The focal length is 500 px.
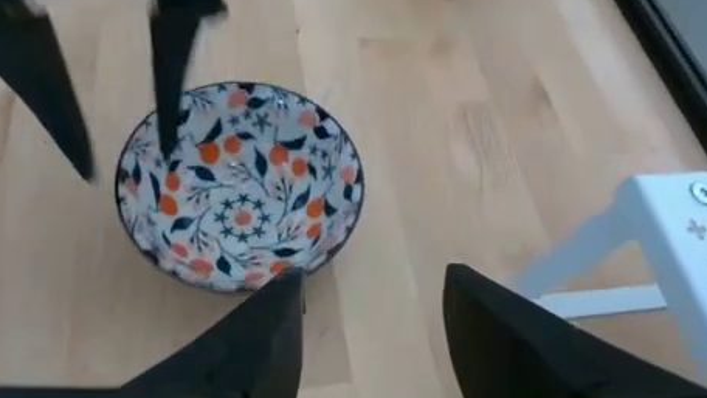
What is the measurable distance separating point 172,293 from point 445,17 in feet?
1.002

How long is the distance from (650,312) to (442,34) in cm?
24.6

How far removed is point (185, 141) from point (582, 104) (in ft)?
0.974

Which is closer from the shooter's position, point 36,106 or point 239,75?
point 36,106

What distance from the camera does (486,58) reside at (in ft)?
1.315

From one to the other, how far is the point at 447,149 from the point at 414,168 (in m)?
0.030

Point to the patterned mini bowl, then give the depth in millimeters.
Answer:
(239, 181), 291 millimeters

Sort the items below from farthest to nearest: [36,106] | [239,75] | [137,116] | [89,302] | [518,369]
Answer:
[239,75] → [137,116] → [89,302] → [36,106] → [518,369]

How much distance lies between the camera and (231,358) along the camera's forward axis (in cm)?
6.4

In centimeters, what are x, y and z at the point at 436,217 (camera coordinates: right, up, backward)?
(5.1, -1.2, -31.8)

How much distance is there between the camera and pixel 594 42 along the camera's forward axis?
435 millimetres

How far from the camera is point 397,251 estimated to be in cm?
30.1

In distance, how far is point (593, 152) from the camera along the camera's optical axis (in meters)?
0.371

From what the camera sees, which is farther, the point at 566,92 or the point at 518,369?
the point at 566,92

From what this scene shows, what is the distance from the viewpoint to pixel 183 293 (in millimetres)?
263

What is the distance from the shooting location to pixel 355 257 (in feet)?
0.964

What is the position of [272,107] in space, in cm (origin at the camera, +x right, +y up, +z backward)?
(-4.6, 5.2, -28.1)

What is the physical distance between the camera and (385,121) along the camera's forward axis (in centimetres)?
34.9
